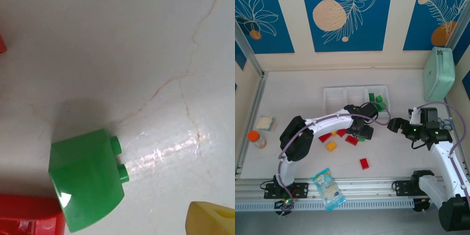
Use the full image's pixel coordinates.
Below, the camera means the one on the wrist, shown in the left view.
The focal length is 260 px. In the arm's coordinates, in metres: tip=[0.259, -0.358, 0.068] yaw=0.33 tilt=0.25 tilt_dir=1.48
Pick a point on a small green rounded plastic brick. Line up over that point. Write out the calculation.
Small green rounded plastic brick: pixel (87, 189)
Spot straight below the gripper: (81, 190)
Error right in the picture: about 0.003 m
Error up in the picture: about 0.000 m
Picture right, in the arm's axes = (cos(yaw), sin(yaw)) = (cos(0.33), sin(0.33)) = (0.946, 0.324)
Picture up, in the arm's axes = (-sin(yaw), cos(yaw)) = (-0.324, 0.946)
Move = error right * picture right + error up * picture up = 0.003 * (0.946, 0.324) + 0.000 * (-0.324, 0.946) = (0.003, 0.001) m
New position = tip + move = (0.259, -0.358) + (0.003, 0.001) = (0.262, -0.357) m
Length of the move = sqrt(0.003^2 + 0.001^2) = 0.003 m
Lined up to begin with (within 0.02 m)? 0.003 < 0.02, so yes
